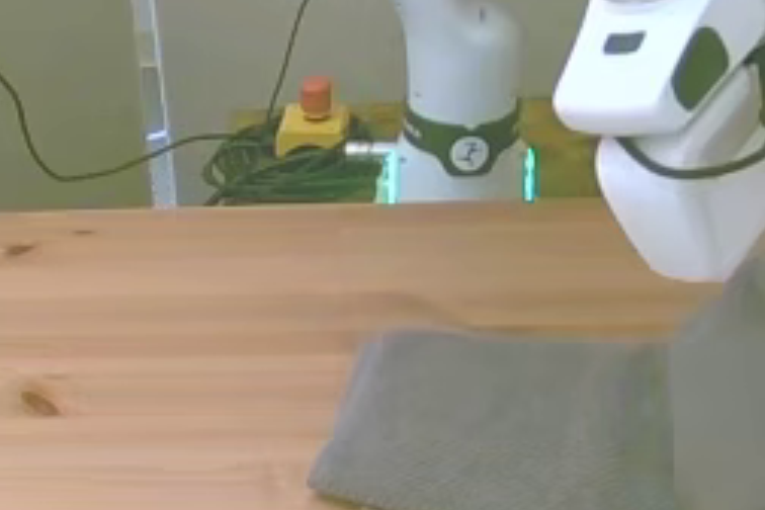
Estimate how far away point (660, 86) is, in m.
0.470
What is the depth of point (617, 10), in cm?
50.5
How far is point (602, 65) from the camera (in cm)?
50.0
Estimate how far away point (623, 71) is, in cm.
48.8
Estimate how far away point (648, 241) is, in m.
0.521
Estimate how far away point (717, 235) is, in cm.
51.2
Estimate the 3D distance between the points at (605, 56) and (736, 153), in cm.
7.1
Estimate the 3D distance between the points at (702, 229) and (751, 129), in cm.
5.0
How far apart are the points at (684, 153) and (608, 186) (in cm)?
3.9
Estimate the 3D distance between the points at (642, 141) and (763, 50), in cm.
6.5
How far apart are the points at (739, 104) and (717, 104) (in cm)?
2.9
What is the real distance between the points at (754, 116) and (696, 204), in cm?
5.0
